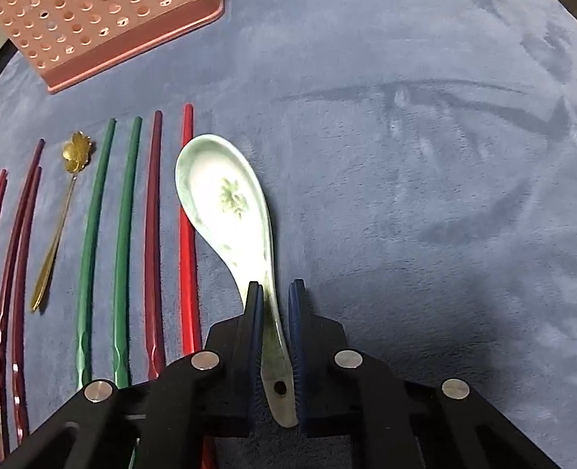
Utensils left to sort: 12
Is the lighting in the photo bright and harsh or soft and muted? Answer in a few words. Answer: Soft and muted
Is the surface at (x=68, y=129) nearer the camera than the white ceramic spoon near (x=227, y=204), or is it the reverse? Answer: Depth-wise, of the surface at (x=68, y=129) and the white ceramic spoon near (x=227, y=204), the nearer is the white ceramic spoon near (x=227, y=204).
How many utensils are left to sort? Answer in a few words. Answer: 12 utensils
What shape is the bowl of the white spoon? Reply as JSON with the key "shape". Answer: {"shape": "oval"}
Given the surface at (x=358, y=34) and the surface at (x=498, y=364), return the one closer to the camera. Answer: Measured from the camera, the closer of the surface at (x=358, y=34) and the surface at (x=498, y=364) is the surface at (x=498, y=364).
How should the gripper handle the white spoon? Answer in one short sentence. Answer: Grip it gently by the handle so it doesn't chip or slip.
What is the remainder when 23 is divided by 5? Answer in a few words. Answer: 3
